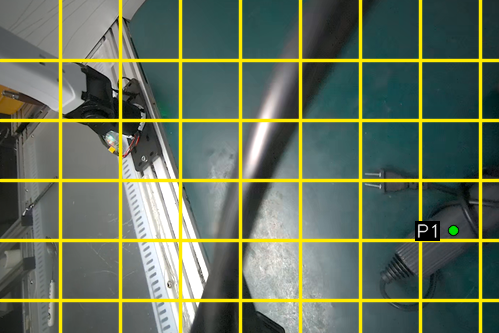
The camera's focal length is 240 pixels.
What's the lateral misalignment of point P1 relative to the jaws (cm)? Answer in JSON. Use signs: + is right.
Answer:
{"right_cm": 21.0}
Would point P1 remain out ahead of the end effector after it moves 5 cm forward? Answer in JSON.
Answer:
{"result": true}
